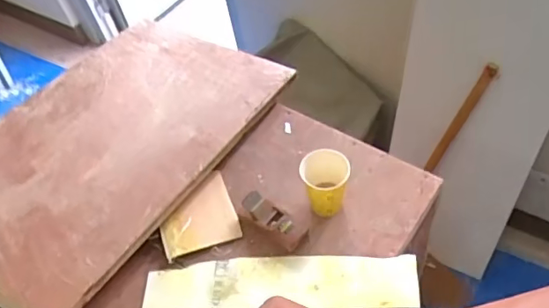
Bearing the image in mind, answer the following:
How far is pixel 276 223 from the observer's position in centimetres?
76.0

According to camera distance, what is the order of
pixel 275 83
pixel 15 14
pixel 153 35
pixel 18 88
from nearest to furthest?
pixel 275 83 → pixel 153 35 → pixel 18 88 → pixel 15 14

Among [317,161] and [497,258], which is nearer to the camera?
[317,161]

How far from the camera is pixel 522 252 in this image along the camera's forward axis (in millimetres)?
1437

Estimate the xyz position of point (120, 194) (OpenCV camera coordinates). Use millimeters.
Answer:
(-226, 62, 813)

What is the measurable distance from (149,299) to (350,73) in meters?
0.936

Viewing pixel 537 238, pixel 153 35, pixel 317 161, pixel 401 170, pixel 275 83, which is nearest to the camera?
pixel 317 161

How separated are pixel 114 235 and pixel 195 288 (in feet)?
0.441

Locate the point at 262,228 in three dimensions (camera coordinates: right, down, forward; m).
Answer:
(-0.015, 0.110, 0.761)

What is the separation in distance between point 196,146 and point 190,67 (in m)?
0.198

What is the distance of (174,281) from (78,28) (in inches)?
77.25

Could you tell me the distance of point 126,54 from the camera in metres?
1.072

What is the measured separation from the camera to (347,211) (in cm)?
78.9

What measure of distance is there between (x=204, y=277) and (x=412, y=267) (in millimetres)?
299

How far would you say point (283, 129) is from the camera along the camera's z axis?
0.922m

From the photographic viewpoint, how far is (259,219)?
765mm

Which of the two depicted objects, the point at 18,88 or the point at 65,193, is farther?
the point at 18,88

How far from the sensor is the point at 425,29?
1.033 meters

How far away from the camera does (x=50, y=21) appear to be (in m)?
2.468

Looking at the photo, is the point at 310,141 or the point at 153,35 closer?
the point at 310,141

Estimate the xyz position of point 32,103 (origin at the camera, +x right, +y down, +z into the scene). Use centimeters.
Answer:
(-40.2, -8.3, 95.5)

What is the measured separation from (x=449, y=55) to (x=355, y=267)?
60.9 cm

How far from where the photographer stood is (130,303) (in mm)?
739
